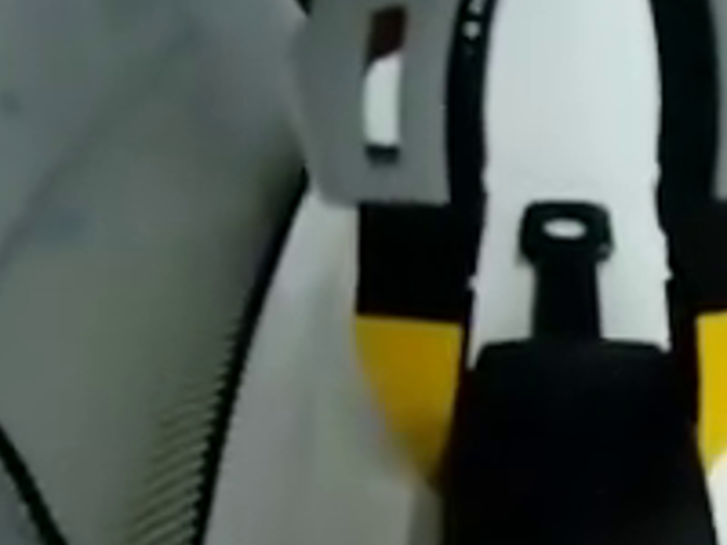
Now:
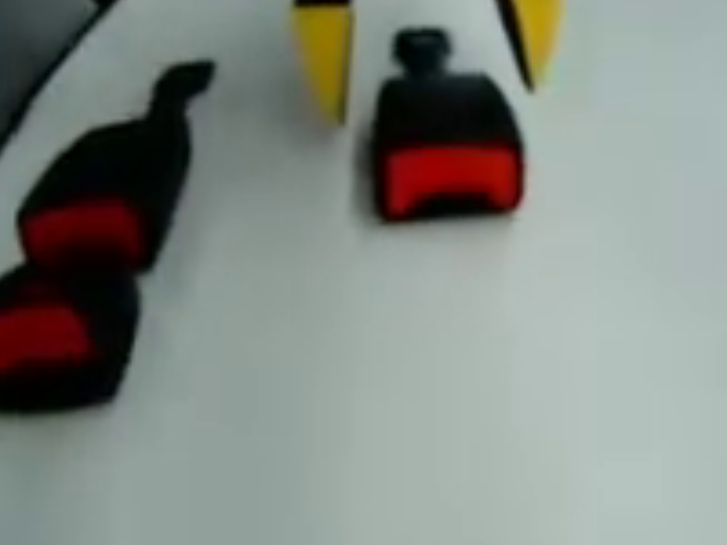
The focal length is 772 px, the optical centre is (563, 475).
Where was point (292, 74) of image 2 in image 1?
hidden
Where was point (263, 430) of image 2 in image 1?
out of view
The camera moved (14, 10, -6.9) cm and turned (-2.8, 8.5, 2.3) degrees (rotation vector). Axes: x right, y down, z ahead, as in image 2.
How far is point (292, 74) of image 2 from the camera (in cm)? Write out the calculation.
In image 1: hidden, so can't triangulate
Estimated depth ≈ 30.2 cm
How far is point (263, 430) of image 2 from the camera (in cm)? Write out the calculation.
In image 1: out of view, so can't triangulate
Estimated depth ≈ 19.7 cm
